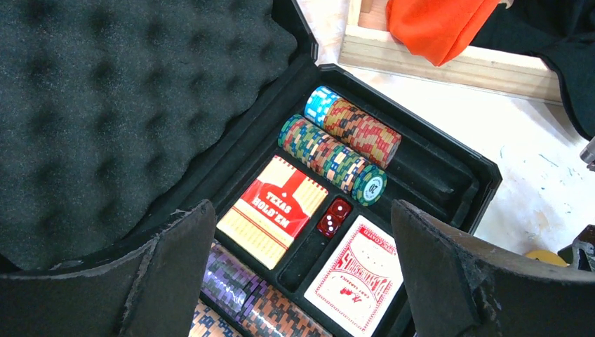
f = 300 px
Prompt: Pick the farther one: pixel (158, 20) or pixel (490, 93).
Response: pixel (490, 93)

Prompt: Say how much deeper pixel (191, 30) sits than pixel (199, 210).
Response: Approximately 121 millimeters.

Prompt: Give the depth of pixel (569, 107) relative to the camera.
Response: The camera is 339 millimeters from pixel (569, 107).

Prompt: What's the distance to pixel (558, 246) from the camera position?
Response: Close to 316 millimeters.

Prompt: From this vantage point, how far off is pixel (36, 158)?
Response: 201 millimeters, roughly.

